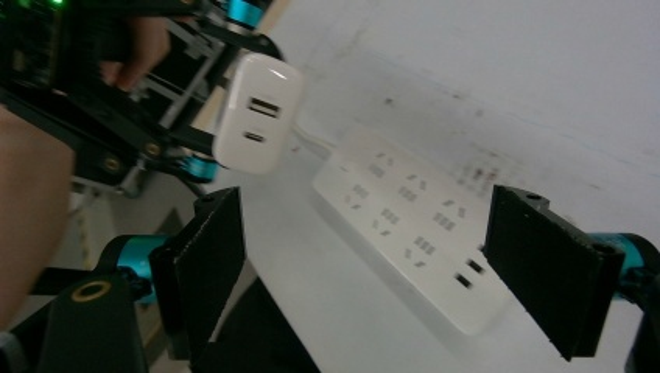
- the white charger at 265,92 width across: 1.2 inches
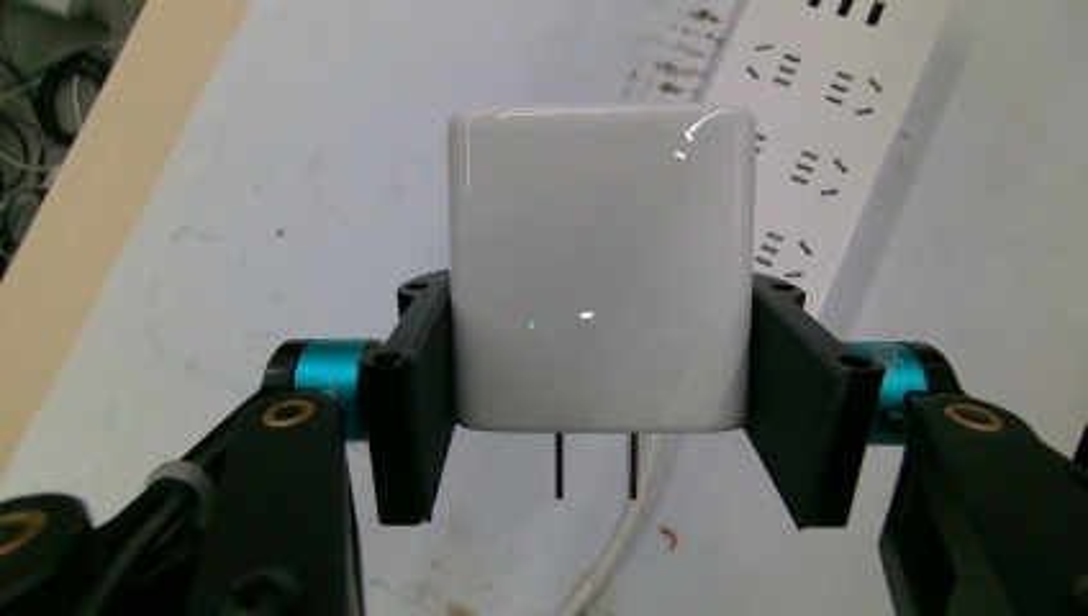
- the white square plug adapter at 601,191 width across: 2.0 inches
